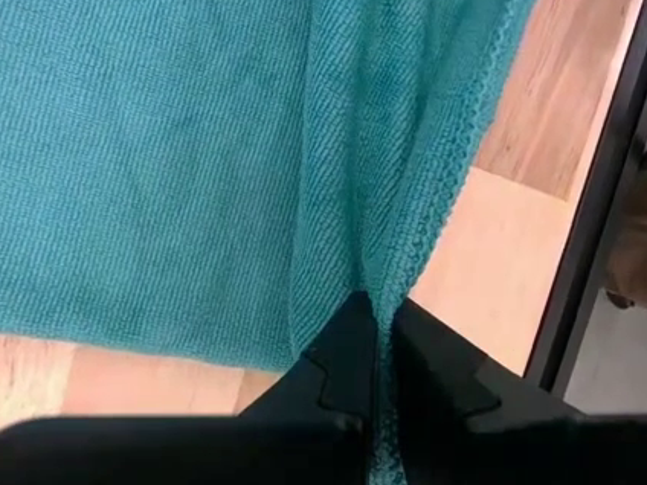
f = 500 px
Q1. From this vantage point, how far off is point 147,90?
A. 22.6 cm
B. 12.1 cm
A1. B.

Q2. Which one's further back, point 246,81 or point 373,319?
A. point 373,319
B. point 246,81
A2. B.

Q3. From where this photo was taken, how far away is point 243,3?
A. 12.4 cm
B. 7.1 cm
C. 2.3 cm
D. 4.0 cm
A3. A.

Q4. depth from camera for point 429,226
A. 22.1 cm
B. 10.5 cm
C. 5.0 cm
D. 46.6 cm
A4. B.

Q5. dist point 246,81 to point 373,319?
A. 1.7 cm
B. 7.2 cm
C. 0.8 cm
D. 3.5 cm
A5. B.

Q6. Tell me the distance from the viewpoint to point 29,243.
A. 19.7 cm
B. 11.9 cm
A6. B.

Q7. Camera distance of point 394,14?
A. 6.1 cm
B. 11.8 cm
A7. B.

